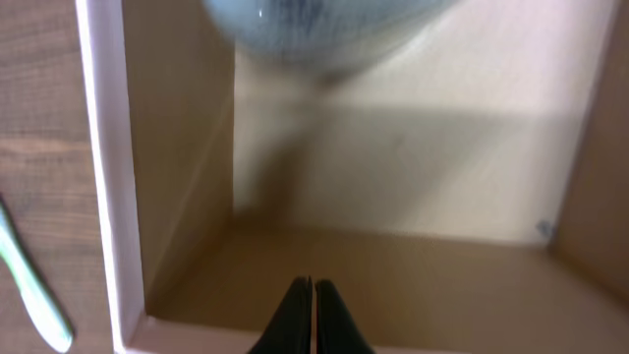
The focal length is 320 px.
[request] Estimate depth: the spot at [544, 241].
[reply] About 17.7 centimeters.
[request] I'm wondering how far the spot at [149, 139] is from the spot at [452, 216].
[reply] About 15.5 centimeters.
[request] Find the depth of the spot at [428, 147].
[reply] About 17.0 centimeters.
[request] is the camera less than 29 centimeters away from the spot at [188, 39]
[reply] Yes.
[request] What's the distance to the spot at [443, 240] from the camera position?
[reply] About 18.0 centimeters.
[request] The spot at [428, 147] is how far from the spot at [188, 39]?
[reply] About 12.5 centimeters.
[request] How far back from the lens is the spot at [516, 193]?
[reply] About 17.3 centimeters.
